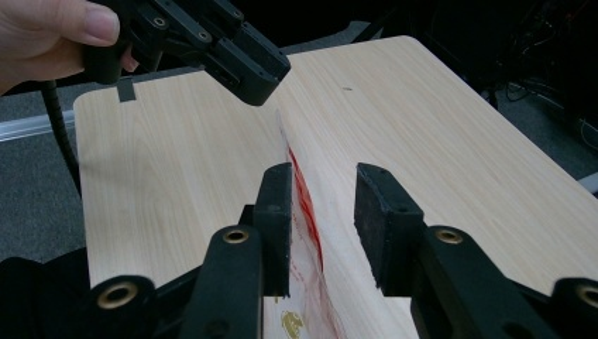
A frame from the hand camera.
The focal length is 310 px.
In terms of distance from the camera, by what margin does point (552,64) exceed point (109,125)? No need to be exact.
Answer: 118 centimeters.
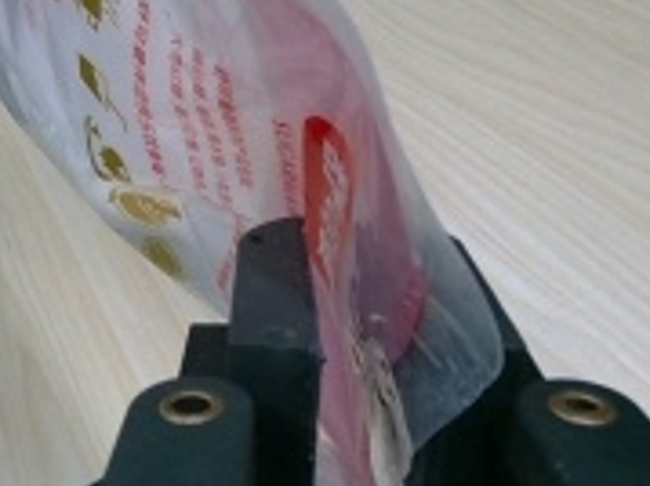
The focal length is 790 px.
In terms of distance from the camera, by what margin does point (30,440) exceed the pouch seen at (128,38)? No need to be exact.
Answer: 20 centimeters.
